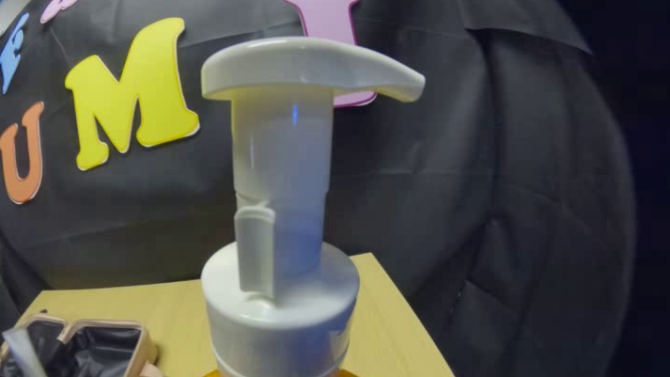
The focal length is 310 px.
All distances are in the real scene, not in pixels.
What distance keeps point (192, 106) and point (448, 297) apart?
999 millimetres

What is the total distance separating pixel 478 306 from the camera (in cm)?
91.2

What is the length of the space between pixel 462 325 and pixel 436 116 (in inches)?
33.94

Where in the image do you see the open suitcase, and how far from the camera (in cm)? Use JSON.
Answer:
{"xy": [97, 368], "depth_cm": 32.2}

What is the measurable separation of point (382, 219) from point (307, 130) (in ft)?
2.27

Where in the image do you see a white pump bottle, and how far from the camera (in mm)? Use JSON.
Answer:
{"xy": [281, 312], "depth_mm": 68}

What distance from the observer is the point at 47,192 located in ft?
1.73

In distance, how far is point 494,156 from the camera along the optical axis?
790 millimetres

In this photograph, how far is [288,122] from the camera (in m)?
0.07

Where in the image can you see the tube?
(27, 364)

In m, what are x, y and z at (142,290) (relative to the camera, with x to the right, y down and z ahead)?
(-0.498, 0.293, 0.608)

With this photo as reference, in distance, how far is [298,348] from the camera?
0.07 metres

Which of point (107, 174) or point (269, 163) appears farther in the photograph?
point (107, 174)

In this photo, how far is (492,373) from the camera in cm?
76.7

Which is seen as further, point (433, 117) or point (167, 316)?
point (433, 117)

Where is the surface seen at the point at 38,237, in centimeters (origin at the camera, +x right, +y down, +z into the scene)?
(-89.4, 12.3, 54.6)

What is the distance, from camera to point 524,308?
2.412ft

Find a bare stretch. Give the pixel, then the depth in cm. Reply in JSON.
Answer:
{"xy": [398, 340], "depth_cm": 45.2}

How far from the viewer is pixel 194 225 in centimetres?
63.3

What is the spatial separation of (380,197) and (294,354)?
662 mm

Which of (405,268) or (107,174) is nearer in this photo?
(107,174)
